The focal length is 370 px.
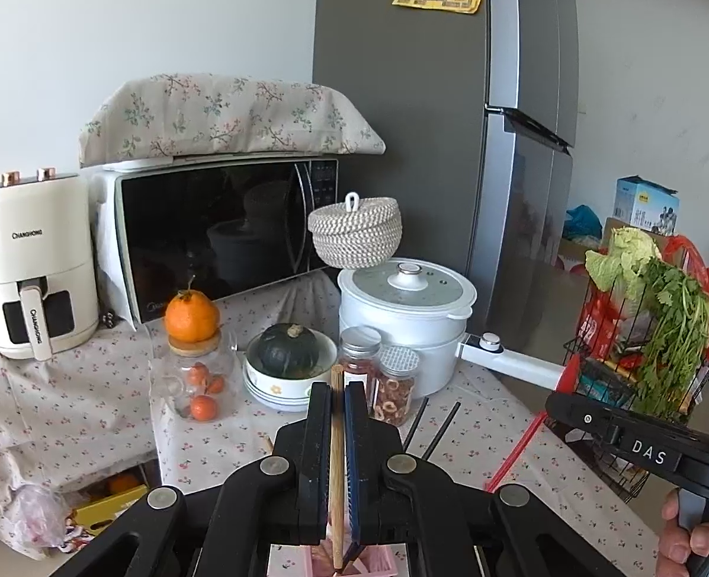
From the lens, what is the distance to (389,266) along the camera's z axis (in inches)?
26.99

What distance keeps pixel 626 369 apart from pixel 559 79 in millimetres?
867

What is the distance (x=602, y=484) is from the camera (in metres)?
0.402

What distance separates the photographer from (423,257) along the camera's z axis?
0.885 meters

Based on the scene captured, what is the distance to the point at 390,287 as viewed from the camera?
59.9 cm

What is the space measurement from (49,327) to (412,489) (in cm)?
62.8

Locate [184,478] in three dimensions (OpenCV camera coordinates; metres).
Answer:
(-0.226, 0.254, 0.401)

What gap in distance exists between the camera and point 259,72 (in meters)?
0.860

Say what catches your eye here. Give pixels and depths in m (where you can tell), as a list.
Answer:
- squash bowl (291,369): 0.545 m
- wooden chopstick (336,452)

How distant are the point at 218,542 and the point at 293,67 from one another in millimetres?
1139

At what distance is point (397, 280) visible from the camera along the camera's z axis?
60.6 cm

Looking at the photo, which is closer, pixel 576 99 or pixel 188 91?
pixel 188 91

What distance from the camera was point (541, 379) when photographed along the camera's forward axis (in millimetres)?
523

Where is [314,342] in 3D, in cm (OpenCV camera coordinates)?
(-6.5, 8.8, 58.6)

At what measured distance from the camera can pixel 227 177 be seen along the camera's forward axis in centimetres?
57.3

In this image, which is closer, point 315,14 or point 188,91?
point 188,91

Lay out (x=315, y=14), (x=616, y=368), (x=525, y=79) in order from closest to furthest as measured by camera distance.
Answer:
1. (x=616, y=368)
2. (x=525, y=79)
3. (x=315, y=14)

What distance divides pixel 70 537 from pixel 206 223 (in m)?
0.700
